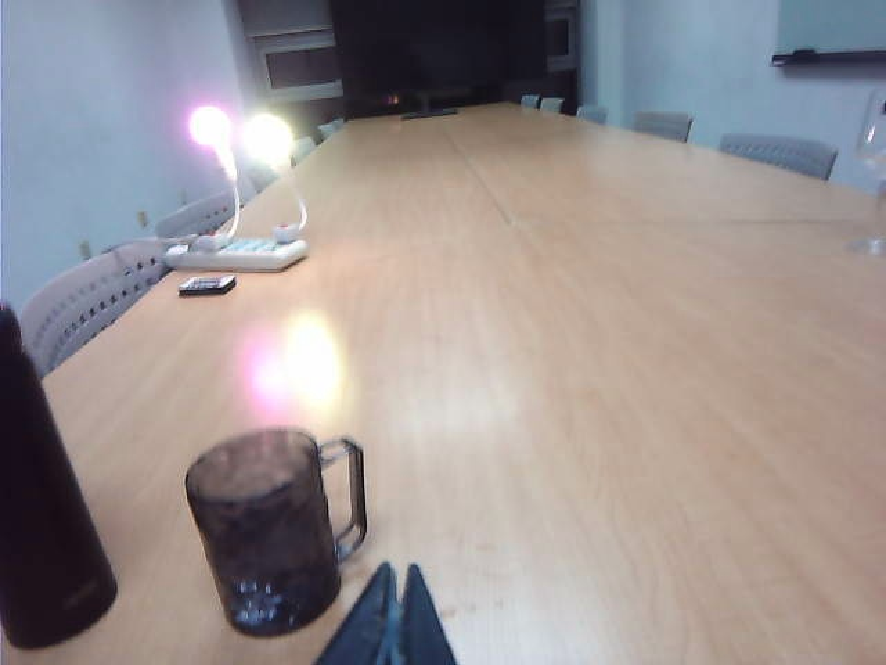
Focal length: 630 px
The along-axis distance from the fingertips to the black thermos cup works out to 20.4 cm.
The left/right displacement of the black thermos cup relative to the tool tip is 22.8 cm left.
